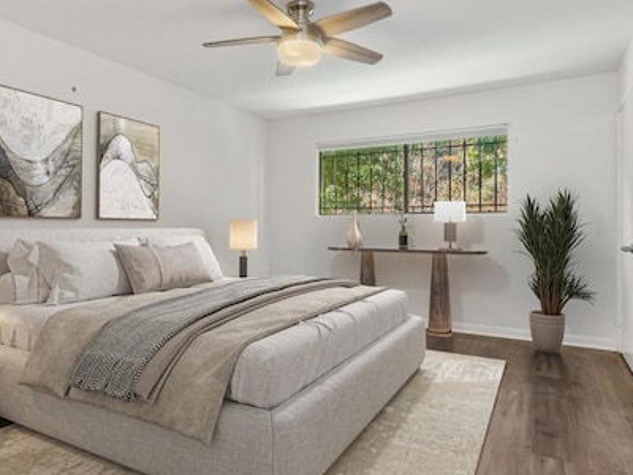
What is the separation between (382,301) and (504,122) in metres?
2.86

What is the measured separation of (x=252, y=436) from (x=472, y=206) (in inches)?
159

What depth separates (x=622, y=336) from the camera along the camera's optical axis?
4105 millimetres

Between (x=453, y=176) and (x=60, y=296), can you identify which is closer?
(x=60, y=296)

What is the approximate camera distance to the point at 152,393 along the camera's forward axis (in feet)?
5.89

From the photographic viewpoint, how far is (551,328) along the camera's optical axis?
4.14m

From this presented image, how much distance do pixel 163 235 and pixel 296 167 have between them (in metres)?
2.34

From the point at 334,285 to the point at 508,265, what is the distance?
7.78 ft

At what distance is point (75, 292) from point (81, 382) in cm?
99

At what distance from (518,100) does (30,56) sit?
4515mm

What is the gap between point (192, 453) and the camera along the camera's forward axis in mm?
1789

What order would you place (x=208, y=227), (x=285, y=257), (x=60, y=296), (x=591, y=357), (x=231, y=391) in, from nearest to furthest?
(x=231, y=391), (x=60, y=296), (x=591, y=357), (x=208, y=227), (x=285, y=257)

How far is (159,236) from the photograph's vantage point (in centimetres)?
395

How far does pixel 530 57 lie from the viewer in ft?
13.0

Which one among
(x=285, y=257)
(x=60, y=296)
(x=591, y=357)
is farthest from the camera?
(x=285, y=257)

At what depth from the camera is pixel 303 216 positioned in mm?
5890

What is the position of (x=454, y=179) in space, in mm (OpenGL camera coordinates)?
(1528, 658, -5147)

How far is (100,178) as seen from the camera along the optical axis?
3.67m

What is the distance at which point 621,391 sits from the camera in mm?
3291

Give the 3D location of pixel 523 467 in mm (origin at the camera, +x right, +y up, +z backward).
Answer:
(950, -1072, -2223)

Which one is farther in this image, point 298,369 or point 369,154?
point 369,154

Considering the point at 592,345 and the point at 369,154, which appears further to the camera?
the point at 369,154

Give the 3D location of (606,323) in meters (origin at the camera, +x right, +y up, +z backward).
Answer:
(2.68, -0.79, -4.45)
